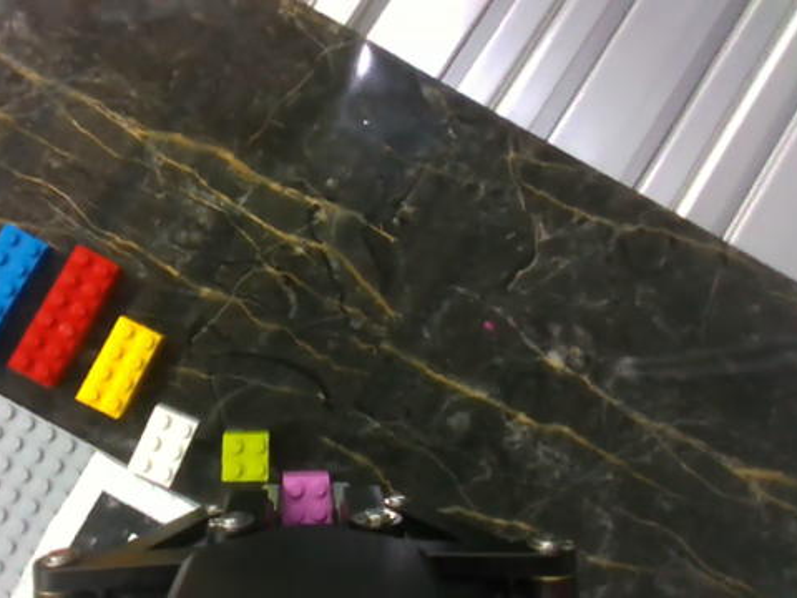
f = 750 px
I need to know whether the white brick at pixel column 165, row 444 is too wide for fingers that open to 0.03m. Is it? No
Using the wrist camera's axes, express the position of the lime brick at pixel column 244, row 455 relative to the white brick at pixel column 165, row 444 as left/right, up/down and forward/back distances. Answer in meters. Count right and down and forward as positive. (+0.028, +0.004, +0.001)
